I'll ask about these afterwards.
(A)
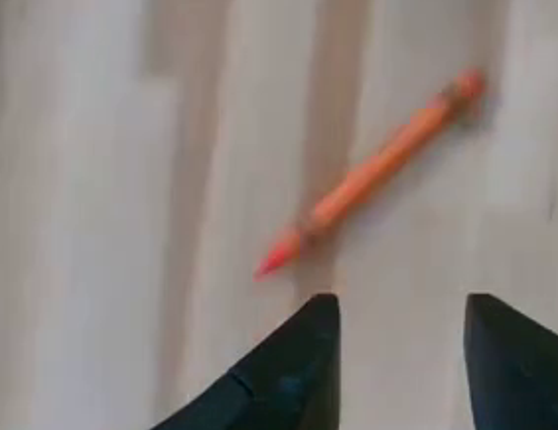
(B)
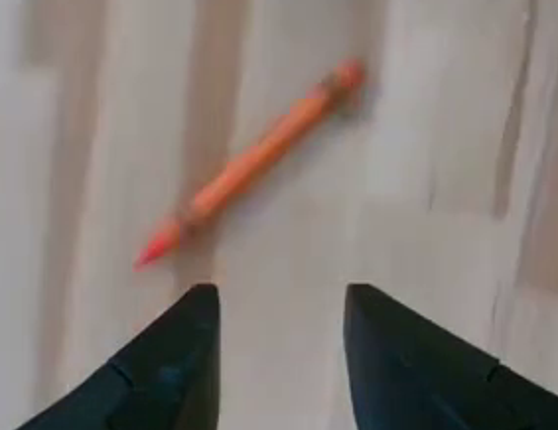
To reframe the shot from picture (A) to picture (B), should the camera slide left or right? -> right
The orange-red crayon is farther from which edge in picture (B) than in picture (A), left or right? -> right
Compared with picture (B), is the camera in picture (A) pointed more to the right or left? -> left
